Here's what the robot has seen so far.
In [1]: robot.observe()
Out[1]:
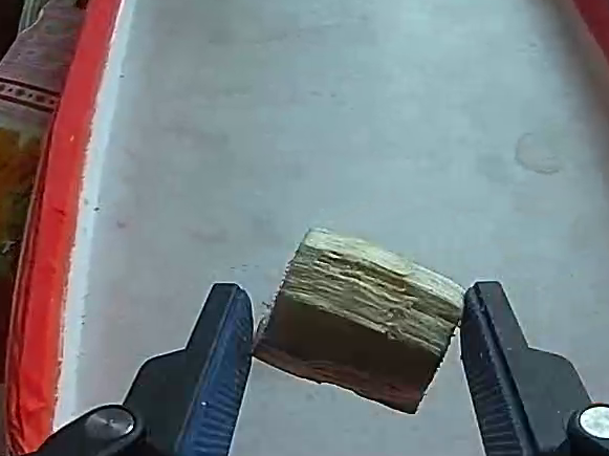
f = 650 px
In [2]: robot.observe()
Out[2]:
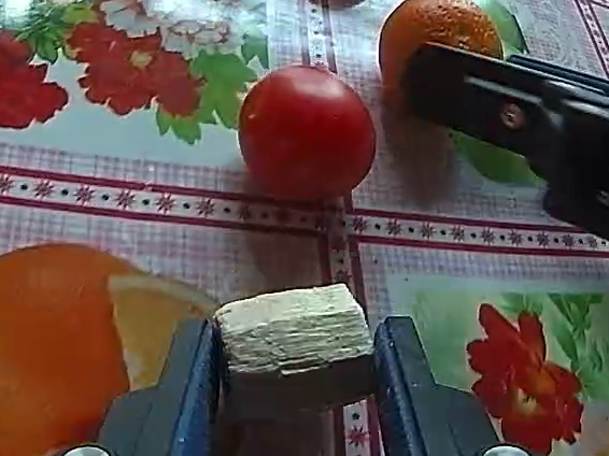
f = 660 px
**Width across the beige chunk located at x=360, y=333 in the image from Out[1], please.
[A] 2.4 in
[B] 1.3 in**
B

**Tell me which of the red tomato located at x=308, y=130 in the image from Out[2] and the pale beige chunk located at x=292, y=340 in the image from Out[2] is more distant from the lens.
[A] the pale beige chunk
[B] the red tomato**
B

